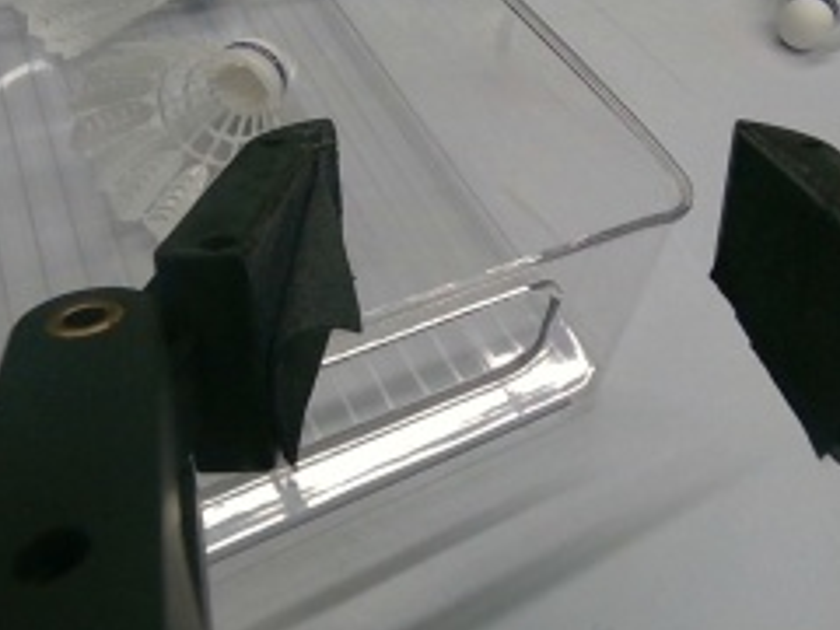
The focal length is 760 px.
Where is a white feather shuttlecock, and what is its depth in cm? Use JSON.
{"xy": [173, 99], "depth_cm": 24.3}
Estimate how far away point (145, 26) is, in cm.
30.7
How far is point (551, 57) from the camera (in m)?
0.206
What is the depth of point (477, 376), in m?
0.174
